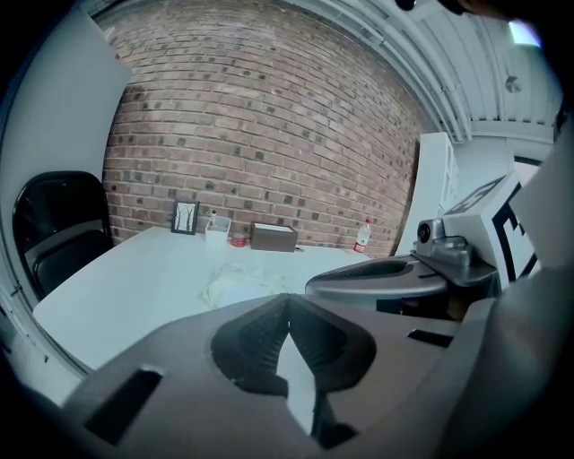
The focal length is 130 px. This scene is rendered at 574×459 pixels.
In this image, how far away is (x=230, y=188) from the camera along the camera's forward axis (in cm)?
57.2

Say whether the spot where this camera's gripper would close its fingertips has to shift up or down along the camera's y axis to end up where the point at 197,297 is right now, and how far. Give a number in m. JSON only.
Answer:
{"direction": "down", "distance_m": 0.102}

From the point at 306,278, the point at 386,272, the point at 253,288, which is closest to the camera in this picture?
the point at 386,272

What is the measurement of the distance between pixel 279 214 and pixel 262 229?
0.543 feet

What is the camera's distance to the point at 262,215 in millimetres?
653

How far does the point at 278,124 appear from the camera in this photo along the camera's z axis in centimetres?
54.9

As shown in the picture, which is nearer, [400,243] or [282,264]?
[282,264]

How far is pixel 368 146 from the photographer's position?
0.728 m

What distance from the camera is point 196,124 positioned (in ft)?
1.445

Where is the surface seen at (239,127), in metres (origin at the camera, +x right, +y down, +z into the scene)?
(-0.211, -0.447, 0.505)

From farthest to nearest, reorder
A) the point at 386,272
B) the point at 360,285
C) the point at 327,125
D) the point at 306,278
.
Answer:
the point at 327,125 → the point at 306,278 → the point at 386,272 → the point at 360,285

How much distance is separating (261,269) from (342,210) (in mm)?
607

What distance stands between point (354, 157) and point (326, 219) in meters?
0.421

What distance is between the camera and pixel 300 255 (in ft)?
1.965

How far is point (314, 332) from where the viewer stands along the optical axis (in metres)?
0.073

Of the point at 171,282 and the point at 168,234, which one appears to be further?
the point at 168,234

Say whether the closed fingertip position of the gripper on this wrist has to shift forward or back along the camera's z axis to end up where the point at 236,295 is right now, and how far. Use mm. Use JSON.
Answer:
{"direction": "forward", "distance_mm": 119}

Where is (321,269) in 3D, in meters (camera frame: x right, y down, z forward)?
(0.136, 0.166, 0.516)

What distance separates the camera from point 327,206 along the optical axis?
0.753 metres

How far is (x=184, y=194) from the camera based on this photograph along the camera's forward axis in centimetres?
51.2

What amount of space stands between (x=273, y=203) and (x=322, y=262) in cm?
35.8

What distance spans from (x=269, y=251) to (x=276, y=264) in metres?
0.097

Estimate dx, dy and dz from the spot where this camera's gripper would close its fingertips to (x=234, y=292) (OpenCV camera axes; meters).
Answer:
(-0.107, 0.069, 0.121)

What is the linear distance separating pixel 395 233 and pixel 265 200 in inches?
47.19

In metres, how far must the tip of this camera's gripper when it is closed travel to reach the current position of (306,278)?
0.347

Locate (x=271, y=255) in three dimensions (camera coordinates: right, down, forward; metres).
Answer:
(-0.065, 0.113, 0.545)

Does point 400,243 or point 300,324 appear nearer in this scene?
point 300,324
